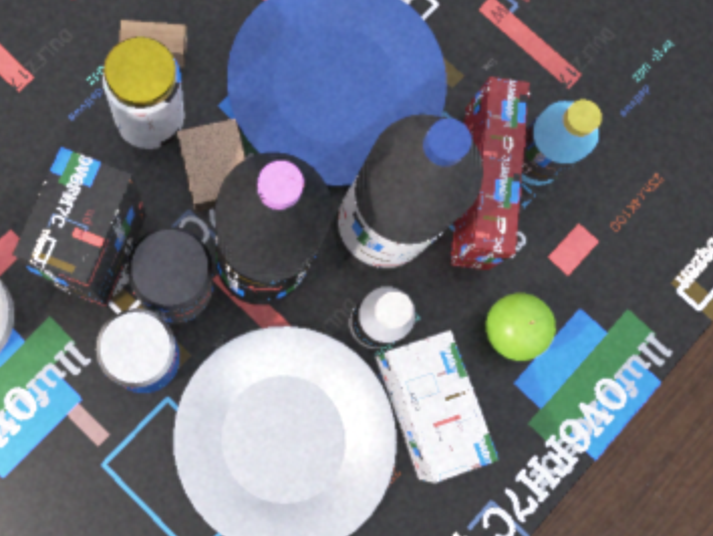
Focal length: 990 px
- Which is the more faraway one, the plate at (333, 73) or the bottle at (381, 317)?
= plate
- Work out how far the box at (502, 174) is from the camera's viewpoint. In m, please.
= 0.921
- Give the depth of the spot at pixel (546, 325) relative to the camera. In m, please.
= 0.943
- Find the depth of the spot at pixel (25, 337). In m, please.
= 0.927
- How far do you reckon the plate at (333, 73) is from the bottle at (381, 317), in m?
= 0.285
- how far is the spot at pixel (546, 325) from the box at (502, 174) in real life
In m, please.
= 0.146
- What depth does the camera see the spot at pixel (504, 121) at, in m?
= 0.929
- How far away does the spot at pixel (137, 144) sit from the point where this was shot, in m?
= 0.956
